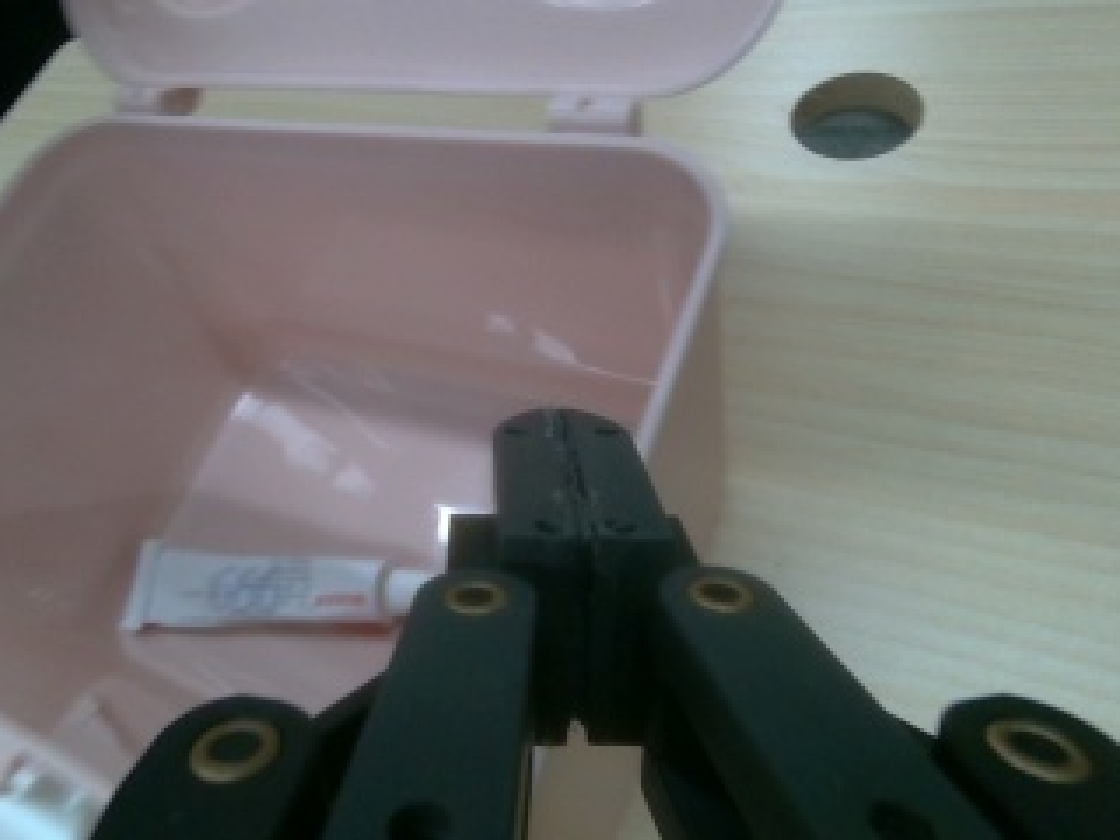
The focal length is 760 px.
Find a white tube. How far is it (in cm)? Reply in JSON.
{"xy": [271, 589], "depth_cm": 28.2}
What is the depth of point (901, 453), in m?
0.245
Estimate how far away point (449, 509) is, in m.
0.277
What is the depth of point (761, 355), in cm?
27.5
